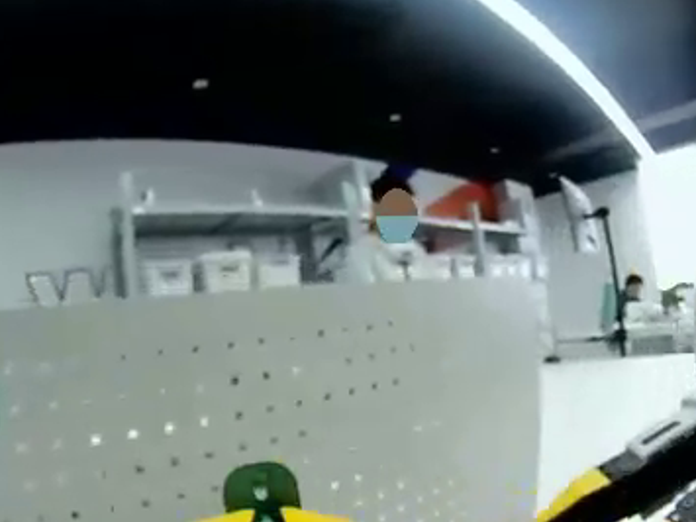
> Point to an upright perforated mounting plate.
x=216, y=424
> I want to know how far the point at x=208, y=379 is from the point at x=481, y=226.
399.8 cm
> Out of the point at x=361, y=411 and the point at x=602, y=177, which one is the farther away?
the point at x=602, y=177
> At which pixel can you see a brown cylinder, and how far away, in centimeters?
not found
